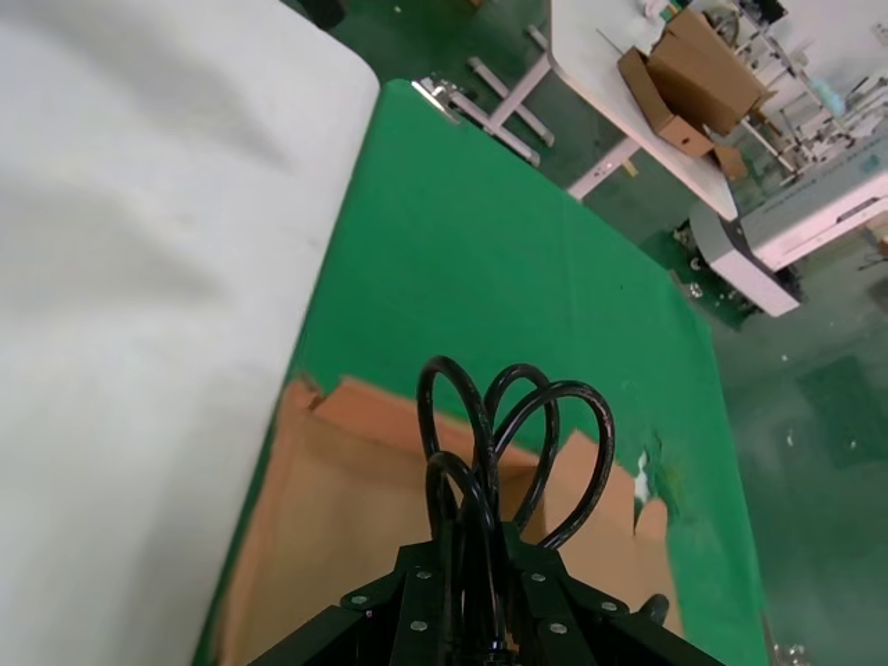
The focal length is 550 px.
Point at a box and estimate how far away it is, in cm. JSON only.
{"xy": [670, 125], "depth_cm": 115.3}
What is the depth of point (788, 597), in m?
2.128
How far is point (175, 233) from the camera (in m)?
0.386
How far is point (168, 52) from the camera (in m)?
0.459
